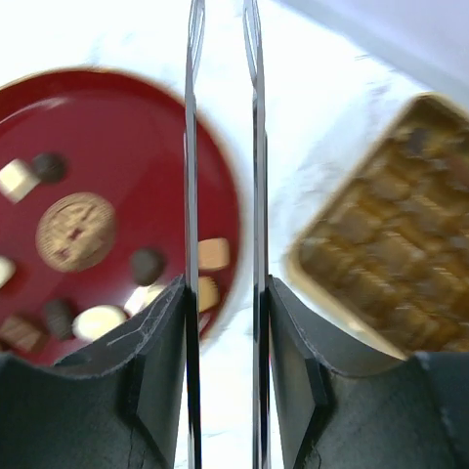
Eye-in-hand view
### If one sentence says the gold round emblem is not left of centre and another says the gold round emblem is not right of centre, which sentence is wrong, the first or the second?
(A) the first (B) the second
(A)

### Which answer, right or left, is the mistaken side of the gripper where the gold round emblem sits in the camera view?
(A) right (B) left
(A)

